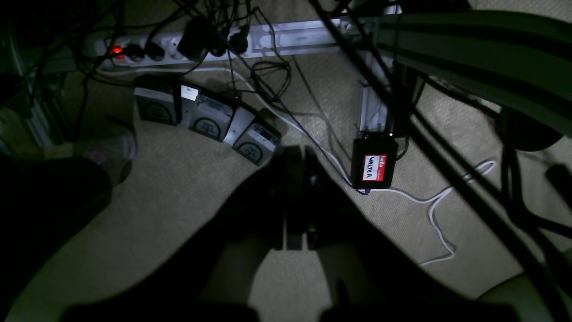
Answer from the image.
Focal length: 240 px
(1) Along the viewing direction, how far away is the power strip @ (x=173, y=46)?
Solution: Around 461 millimeters
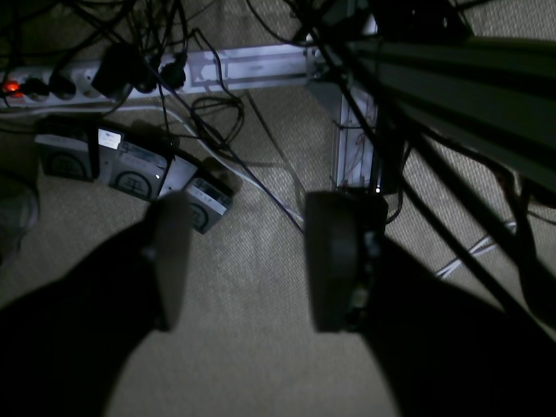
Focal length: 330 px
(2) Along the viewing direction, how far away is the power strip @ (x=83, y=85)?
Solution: Around 459 millimeters
